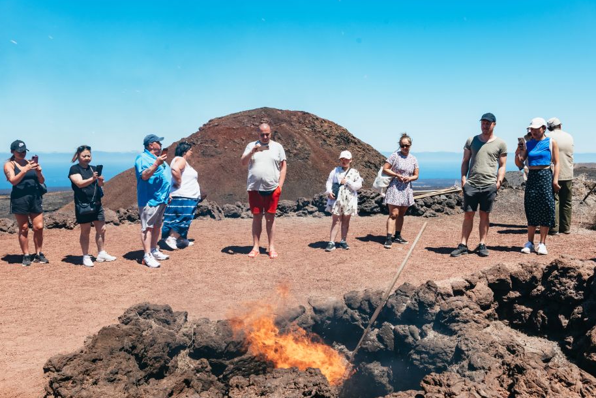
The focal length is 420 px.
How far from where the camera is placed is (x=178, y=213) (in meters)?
8.31

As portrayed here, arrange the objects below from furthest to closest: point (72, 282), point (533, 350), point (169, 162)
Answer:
point (169, 162) → point (72, 282) → point (533, 350)

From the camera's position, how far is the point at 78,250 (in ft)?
27.9

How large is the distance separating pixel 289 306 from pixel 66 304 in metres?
2.98

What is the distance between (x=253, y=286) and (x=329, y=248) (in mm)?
2281

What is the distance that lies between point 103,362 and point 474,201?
5.86 m

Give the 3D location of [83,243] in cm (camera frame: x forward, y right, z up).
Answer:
(723, -366, -76)

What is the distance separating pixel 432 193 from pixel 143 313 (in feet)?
34.2

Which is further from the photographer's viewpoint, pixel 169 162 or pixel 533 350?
pixel 169 162

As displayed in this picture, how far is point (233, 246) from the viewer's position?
8.80 metres

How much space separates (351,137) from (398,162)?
1786cm

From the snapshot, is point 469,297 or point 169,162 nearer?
point 469,297

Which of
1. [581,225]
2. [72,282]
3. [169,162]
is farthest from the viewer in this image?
[169,162]

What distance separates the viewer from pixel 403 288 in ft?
16.8

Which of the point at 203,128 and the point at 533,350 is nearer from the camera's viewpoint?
the point at 533,350

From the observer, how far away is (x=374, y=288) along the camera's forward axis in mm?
6072

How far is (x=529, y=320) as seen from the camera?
16.9 feet

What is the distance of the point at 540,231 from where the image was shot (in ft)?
23.6

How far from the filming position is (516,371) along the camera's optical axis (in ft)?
11.5

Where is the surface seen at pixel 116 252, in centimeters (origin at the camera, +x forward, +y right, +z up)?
(831, -356, -105)

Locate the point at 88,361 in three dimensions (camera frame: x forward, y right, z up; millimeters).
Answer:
(3777, -1870, -1445)

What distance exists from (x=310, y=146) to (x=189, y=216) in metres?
14.1

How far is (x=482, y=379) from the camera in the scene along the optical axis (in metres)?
3.56
